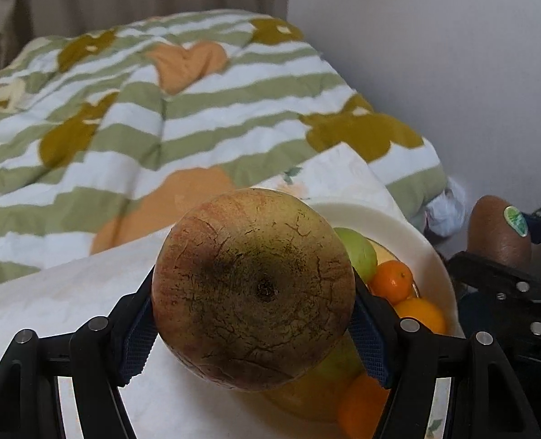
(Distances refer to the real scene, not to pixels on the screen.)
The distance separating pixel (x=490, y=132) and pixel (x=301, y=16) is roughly 852mm.
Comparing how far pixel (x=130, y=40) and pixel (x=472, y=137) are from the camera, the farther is pixel (x=130, y=40).
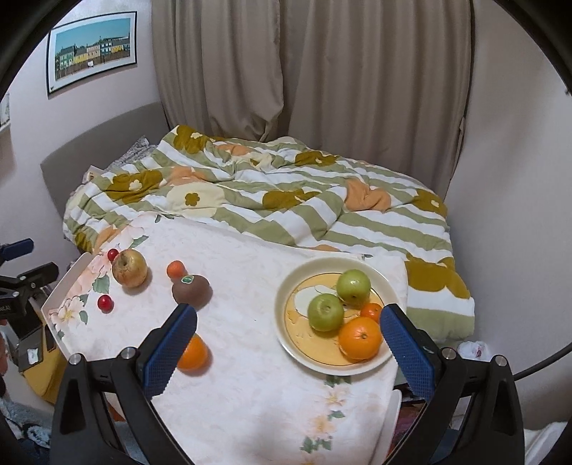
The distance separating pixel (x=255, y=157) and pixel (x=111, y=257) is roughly 915mm.
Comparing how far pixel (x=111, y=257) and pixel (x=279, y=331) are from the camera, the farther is pixel (x=111, y=257).
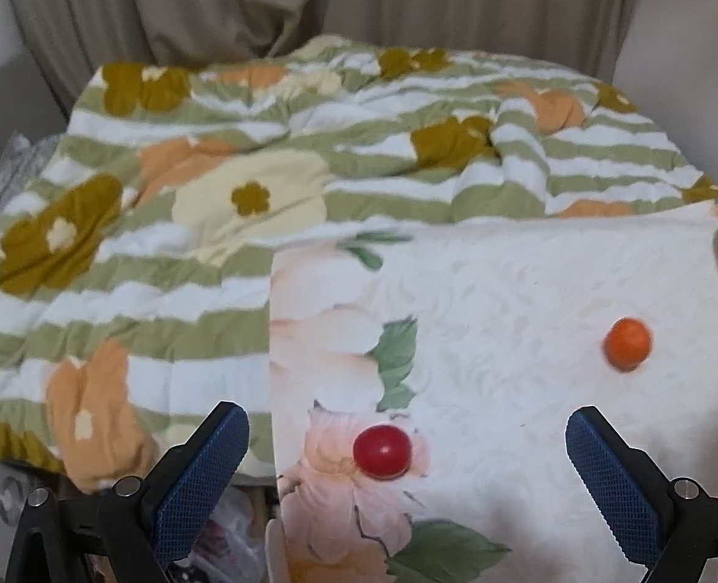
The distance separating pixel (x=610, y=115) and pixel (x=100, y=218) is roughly 1262mm.
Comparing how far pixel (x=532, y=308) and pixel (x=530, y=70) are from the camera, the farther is pixel (x=530, y=70).
